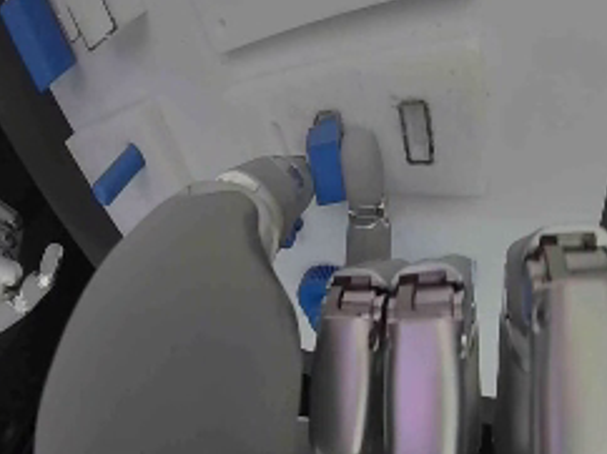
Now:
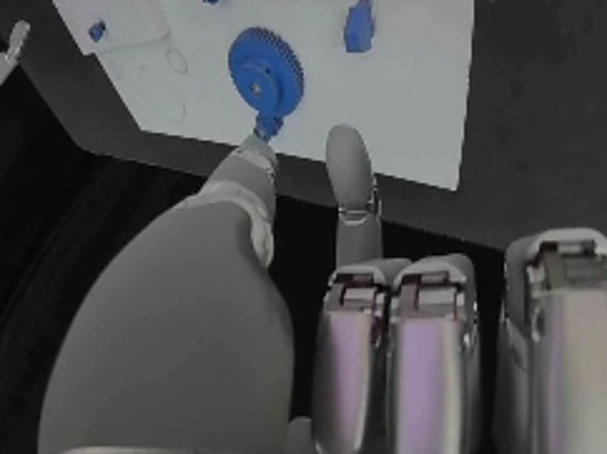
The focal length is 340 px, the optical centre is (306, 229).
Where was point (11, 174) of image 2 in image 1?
[49, 304]
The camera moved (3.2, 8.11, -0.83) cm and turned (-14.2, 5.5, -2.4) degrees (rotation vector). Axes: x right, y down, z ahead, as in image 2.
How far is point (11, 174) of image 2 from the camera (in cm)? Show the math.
In image 1: (49, 304)
Lens distortion: too large to triangulate
Depth by eye ≈ 82.1 cm
